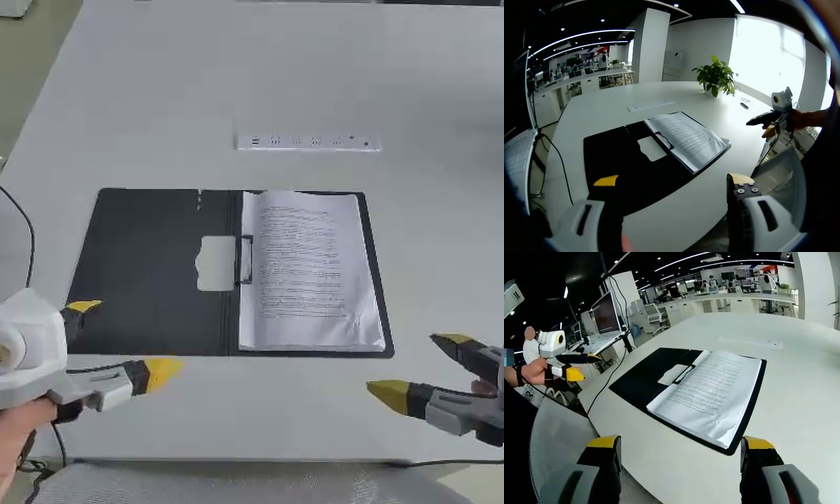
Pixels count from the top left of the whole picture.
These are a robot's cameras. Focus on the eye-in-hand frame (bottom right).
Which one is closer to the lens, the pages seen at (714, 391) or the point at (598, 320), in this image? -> pages seen at (714, 391)
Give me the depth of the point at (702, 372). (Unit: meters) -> 0.373
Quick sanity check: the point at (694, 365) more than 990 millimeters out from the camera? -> Nope
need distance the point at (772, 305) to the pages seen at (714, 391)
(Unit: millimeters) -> 4544
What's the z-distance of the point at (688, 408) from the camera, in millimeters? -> 288
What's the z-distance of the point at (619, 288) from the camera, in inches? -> 142.6
